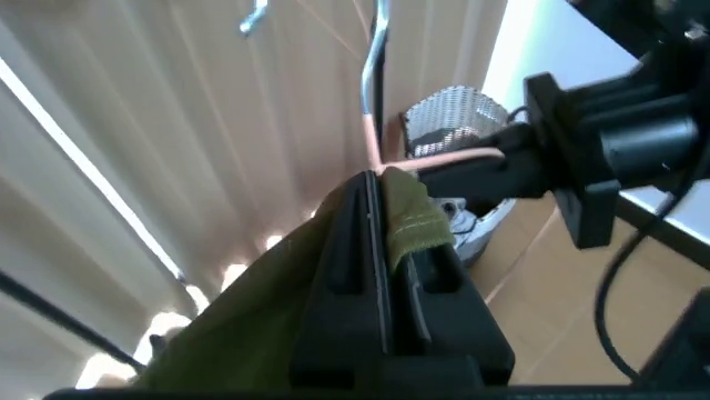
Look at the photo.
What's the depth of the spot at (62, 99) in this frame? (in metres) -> 0.608 metres.
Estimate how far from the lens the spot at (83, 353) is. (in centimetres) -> 99.6 centimetres.
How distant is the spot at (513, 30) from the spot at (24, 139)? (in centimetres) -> 133.1 centimetres.
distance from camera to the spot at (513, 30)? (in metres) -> 1.200 metres.
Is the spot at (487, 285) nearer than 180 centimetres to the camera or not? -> Yes.
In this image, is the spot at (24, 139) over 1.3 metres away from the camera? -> No.
